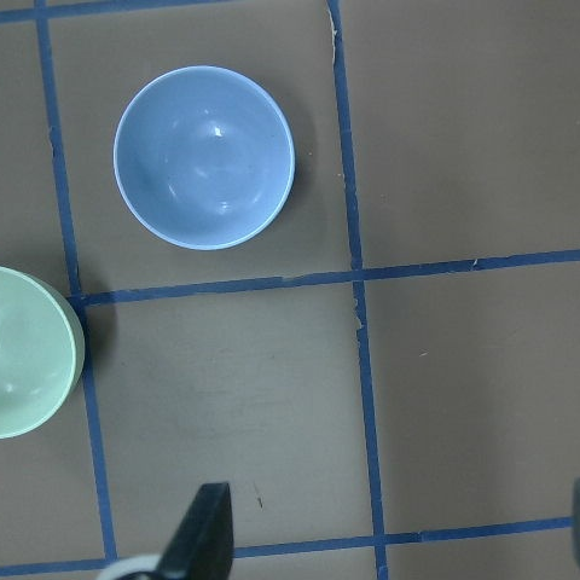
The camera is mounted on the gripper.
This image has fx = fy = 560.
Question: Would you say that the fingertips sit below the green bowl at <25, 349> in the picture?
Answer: yes

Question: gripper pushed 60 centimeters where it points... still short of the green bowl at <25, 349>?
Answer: no

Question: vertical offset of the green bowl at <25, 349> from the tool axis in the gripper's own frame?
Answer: down: 2.7 centimeters

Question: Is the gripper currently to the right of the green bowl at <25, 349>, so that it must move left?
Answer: yes

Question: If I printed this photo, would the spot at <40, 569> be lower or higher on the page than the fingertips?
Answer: lower

